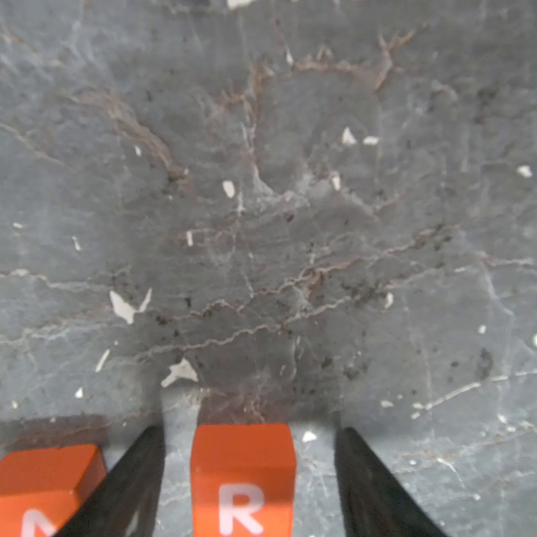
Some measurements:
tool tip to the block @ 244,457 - 12 mm
